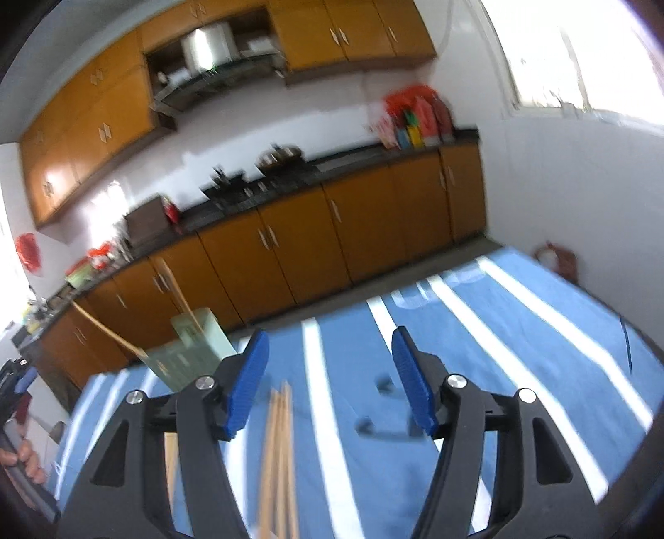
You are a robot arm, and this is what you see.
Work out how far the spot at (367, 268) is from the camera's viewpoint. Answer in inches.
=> Approx. 65 inches
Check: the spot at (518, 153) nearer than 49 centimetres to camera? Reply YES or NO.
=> NO
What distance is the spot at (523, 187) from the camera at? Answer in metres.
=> Approx. 1.21 metres
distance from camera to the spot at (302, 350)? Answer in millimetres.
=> Approx. 432 millimetres
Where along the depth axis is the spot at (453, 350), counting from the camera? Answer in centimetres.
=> Approx. 34 centimetres
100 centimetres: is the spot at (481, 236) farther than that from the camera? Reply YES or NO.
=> YES
